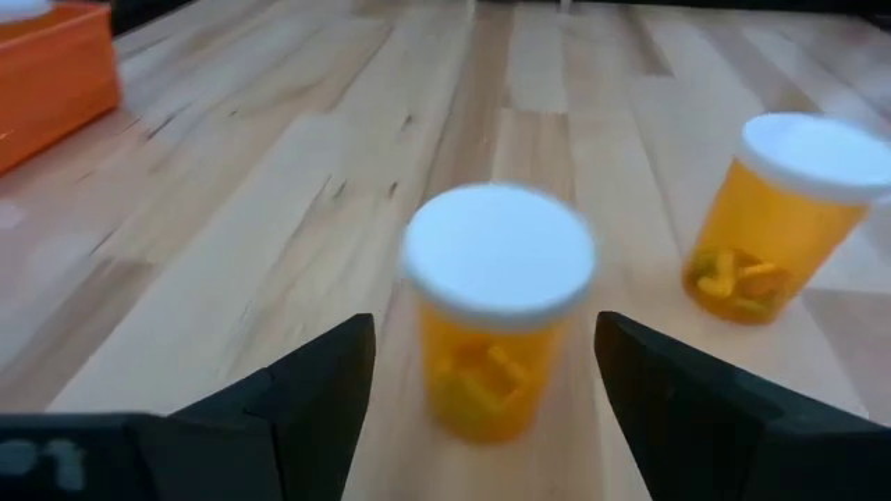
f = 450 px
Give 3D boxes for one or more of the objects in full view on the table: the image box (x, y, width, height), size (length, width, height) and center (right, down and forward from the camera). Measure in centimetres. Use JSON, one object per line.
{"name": "orange pill bottle", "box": [402, 184, 192, 259], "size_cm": [4.2, 3.9, 6.7], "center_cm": [1.2, 2.1, 12.6]}

